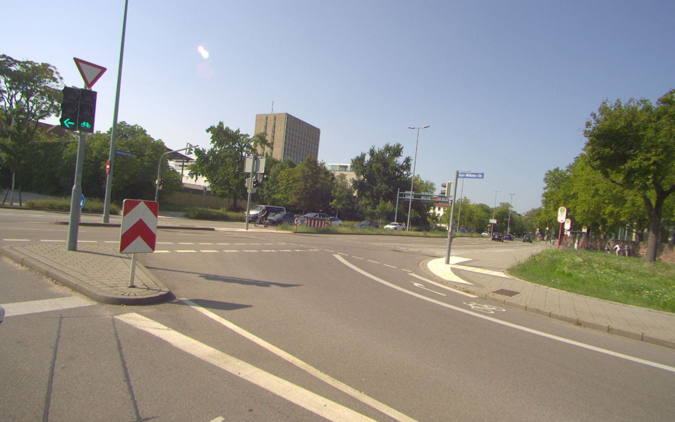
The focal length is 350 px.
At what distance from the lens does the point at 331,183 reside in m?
75.2

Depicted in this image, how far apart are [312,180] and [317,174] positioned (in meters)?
2.11

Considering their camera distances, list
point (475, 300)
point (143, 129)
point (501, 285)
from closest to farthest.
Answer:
point (475, 300) < point (501, 285) < point (143, 129)

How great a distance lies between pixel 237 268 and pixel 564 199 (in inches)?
2319

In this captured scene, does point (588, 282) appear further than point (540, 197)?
No

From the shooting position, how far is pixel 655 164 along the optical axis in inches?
778

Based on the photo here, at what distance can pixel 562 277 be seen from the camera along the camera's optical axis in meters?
11.5

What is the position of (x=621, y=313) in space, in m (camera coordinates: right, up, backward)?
(6.64, -2.30, -8.24)

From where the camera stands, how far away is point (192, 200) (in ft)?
179

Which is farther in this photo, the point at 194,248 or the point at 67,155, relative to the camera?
the point at 67,155

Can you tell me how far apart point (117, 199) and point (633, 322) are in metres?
40.9

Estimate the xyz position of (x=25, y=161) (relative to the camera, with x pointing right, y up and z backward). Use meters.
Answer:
(-21.58, 3.26, -24.47)

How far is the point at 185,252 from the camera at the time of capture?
9604mm

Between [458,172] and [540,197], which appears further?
[540,197]

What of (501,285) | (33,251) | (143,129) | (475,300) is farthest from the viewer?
(143,129)

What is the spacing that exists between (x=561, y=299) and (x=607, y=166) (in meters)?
16.3

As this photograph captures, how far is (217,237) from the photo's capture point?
14998mm

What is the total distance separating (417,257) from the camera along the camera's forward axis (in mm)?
14789

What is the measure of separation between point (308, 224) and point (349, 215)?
159ft

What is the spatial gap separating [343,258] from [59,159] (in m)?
34.5

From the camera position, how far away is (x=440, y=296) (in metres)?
8.33

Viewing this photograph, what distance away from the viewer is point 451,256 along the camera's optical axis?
16.1 m

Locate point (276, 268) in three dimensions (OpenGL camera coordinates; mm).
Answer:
(-1582, -1430, -9072)
